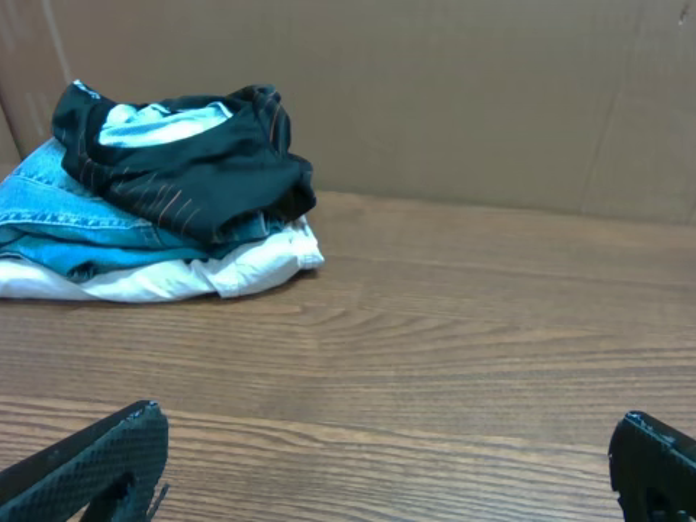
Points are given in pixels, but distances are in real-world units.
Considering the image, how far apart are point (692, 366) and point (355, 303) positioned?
10.99 inches

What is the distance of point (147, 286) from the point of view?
397 millimetres

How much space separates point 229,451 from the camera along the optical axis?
0.286m

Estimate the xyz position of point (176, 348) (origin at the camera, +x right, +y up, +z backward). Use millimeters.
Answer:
(-127, -65, -363)

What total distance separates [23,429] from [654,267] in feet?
1.849

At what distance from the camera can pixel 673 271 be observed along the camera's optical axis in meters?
0.474

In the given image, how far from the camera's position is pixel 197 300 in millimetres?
415

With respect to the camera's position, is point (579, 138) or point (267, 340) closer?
point (267, 340)

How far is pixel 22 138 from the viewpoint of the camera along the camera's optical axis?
683mm

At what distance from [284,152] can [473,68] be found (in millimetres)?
247

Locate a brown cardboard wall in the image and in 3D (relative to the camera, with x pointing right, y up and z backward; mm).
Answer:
(509,100), at (190, 189, -538)

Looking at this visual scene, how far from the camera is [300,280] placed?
44.5cm

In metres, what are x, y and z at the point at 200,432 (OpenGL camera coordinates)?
(-0.090, -0.106, -0.298)

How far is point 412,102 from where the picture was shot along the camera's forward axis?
0.558 m

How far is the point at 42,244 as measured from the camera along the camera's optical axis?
1.316 ft

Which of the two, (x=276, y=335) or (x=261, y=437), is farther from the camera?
(x=276, y=335)

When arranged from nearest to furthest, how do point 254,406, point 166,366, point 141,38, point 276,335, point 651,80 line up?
point 254,406 → point 166,366 → point 276,335 → point 651,80 → point 141,38

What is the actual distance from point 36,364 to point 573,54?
0.576 m
